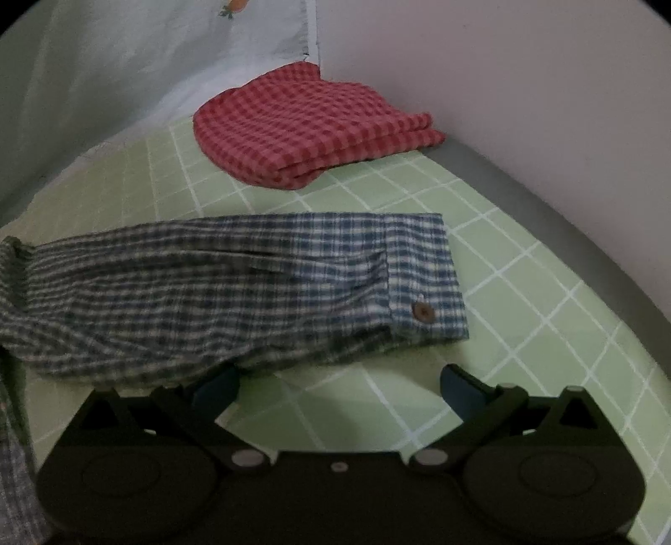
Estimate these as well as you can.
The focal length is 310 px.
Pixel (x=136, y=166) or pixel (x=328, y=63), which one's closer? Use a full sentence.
Between pixel (x=328, y=63) and pixel (x=136, y=166), the one closer to the camera is pixel (x=136, y=166).
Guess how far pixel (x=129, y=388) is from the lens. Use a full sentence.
The distance between the lens and pixel (x=129, y=388) is 137 mm.
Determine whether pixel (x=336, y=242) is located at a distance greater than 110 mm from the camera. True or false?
true
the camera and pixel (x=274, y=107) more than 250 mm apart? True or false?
true
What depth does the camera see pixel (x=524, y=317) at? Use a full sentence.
The distance from the camera to pixel (x=524, y=317) is 161 mm.
